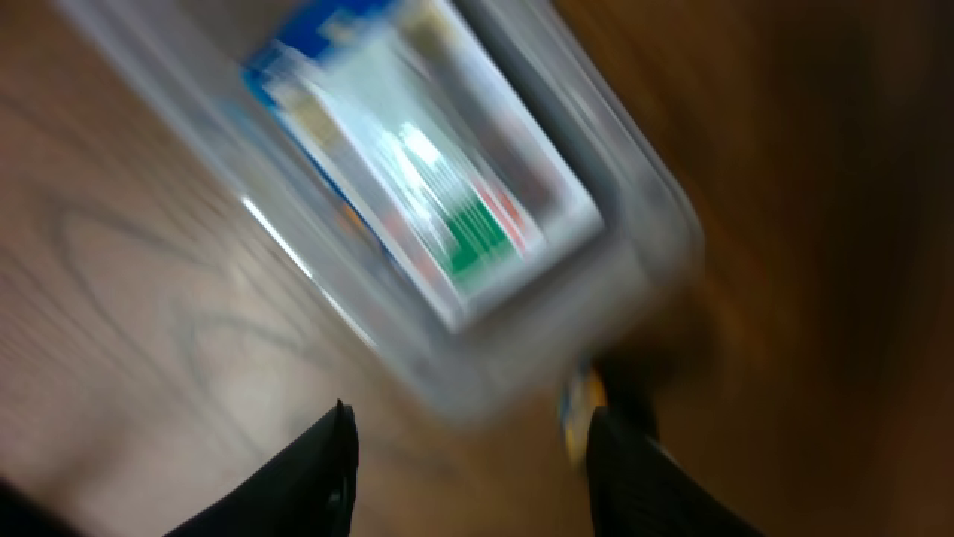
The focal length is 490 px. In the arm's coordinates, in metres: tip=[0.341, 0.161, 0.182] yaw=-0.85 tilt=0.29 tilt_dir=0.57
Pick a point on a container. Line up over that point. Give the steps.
Container: at (181, 44)
Spot straight below the gripper: (461, 300)
Gap right in the image ~ -0.153 m
Gap up in the image ~ 0.132 m
Image right, in the arm's axes = (cos(yaw), sin(yaw)) = (cos(-0.85), sin(-0.85)) = (0.660, -0.751)
Image up, in the arm's axes = (-sin(yaw), cos(yaw)) = (0.751, 0.660)
Move = gap right * image right + gap up * image up = -0.153 * (0.660, -0.751) + 0.132 * (0.751, 0.660) = (-0.002, 0.202) m
Goal = tip + move = (0.341, 0.161) + (-0.002, 0.202) = (0.339, 0.363) m
Distance to move = sqrt((-0.002)**2 + 0.202**2) = 0.202 m
Lined up before moving (within 0.02 m)? 0.202 >= 0.02, so no
